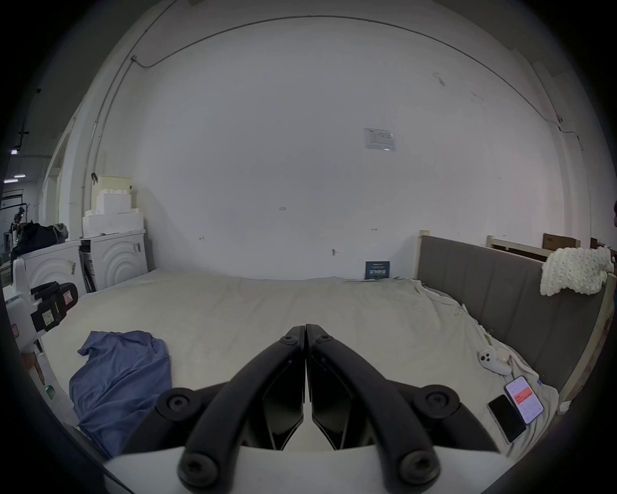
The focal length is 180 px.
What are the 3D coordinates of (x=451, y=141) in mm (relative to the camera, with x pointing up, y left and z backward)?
(859, -1156, -1020)

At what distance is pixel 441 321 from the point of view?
55.0 centimetres

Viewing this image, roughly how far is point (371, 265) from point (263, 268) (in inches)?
29.40

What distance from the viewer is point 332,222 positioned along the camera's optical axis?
117.7cm

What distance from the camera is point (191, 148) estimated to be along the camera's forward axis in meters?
1.132

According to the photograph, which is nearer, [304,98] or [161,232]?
[304,98]

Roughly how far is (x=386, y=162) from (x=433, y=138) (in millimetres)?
510

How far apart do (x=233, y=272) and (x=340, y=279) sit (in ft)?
2.498

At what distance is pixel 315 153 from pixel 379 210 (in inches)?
22.32

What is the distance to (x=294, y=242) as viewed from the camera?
3.962 ft

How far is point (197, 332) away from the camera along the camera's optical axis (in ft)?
1.723

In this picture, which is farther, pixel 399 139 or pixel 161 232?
pixel 161 232

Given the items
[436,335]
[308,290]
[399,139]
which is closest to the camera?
[436,335]

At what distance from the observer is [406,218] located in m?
1.145

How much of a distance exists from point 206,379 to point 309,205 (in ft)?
3.495

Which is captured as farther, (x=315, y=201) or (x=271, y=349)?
(x=315, y=201)

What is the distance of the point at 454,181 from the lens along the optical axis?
1072 mm

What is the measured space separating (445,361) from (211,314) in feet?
2.816

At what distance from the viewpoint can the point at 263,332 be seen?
584 millimetres

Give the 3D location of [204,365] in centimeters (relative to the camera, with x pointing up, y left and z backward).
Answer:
(-33.1, 29.5, -38.9)

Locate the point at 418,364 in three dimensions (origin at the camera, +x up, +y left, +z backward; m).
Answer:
(-0.329, -0.308, -0.387)

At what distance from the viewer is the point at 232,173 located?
45.46 inches

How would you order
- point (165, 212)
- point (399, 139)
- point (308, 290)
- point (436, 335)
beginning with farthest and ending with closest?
point (165, 212), point (399, 139), point (308, 290), point (436, 335)
